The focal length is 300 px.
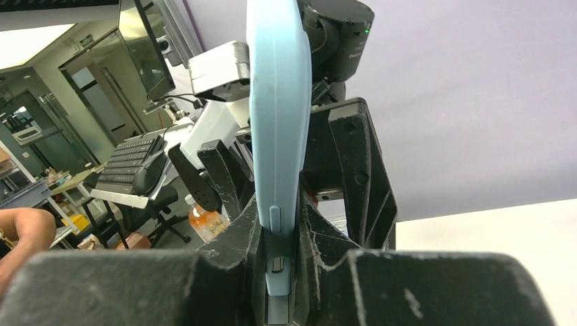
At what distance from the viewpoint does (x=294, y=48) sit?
0.067m

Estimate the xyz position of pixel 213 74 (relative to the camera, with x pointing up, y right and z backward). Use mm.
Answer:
(53, -44, -177)

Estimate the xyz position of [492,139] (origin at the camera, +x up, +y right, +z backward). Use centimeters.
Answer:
(4.7, 41.0, -60.0)

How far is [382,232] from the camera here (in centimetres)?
22.2

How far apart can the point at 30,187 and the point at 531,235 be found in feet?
11.882

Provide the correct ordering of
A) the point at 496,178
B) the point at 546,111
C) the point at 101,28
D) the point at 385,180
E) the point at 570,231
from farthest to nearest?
the point at 101,28, the point at 496,178, the point at 546,111, the point at 570,231, the point at 385,180

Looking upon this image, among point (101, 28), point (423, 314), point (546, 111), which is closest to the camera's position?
point (423, 314)

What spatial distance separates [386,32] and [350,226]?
19.03 inches

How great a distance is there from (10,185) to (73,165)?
2.479m

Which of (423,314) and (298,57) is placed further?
(298,57)

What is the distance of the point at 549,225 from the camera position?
531 millimetres

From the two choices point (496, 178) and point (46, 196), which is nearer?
point (496, 178)

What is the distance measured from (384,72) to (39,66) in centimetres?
600.9

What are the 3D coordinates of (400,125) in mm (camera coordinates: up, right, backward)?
(80, 238, -641)

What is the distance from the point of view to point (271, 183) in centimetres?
8.5

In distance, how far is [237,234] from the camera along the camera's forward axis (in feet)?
0.295

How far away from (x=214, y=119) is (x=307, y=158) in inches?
7.03

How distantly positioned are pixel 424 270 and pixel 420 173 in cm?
70.9

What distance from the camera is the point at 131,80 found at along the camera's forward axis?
15.712 feet

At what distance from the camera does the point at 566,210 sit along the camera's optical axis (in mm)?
545

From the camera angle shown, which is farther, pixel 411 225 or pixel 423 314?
pixel 411 225

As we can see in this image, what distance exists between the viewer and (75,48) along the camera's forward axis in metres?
4.637

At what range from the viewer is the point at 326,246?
8.0cm
